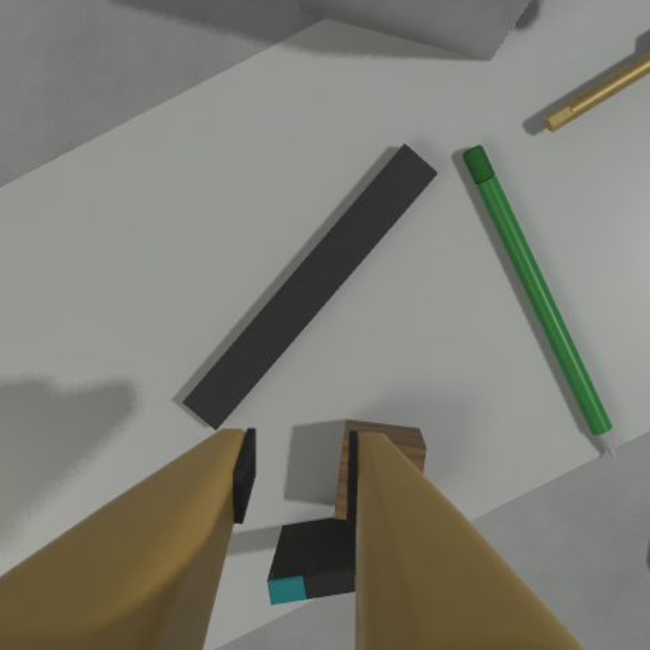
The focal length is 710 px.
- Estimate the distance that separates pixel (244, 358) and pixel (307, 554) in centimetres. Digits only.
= 7.9
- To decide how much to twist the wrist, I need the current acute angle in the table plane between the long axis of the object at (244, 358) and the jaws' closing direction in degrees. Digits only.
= 51
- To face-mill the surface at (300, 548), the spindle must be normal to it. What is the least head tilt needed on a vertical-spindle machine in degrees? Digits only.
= 90
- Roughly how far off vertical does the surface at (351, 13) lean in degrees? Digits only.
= 0
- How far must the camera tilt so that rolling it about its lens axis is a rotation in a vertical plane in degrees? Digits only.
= 84
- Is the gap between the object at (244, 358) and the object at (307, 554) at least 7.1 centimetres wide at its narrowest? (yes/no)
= No.
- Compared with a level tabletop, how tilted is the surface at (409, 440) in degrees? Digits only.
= 89
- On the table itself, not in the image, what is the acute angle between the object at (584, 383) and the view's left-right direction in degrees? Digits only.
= 64
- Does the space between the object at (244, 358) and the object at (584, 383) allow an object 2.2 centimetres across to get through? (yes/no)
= No.
